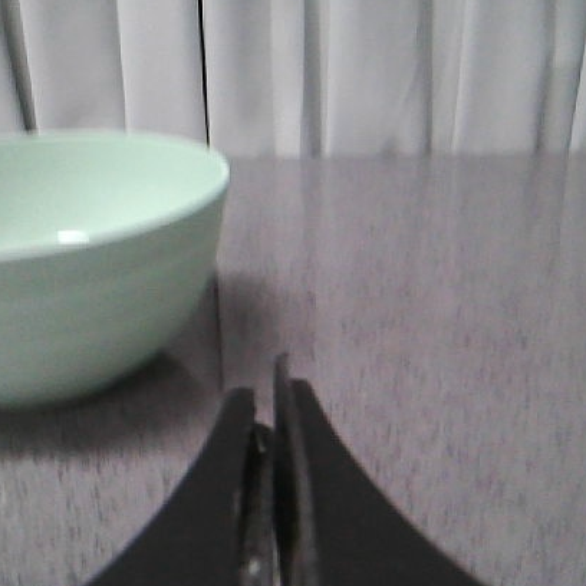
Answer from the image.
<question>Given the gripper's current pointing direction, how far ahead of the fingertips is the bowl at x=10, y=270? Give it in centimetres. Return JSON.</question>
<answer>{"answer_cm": 14}</answer>
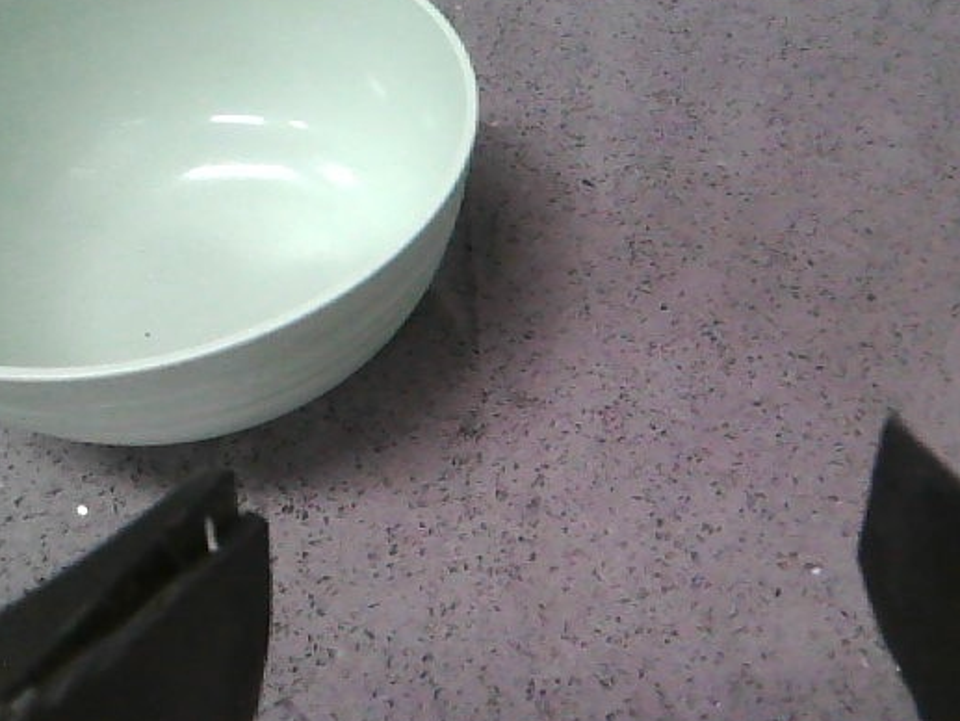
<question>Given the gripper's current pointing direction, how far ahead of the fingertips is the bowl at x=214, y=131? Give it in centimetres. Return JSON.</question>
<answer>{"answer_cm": 27}</answer>
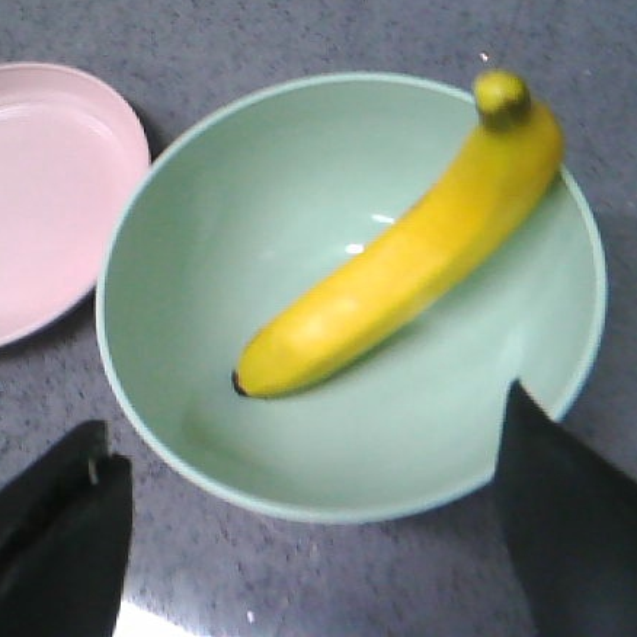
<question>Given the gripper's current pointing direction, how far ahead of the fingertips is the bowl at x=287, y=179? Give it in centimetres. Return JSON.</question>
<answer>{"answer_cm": 25}</answer>
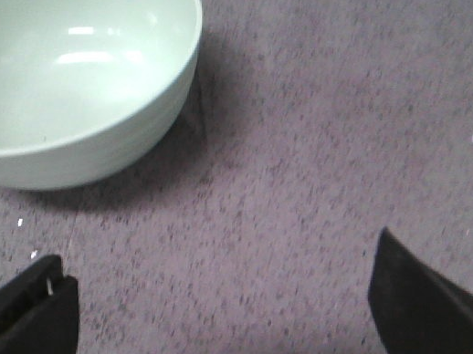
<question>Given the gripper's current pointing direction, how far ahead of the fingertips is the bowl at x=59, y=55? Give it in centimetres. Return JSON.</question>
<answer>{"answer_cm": 26}</answer>
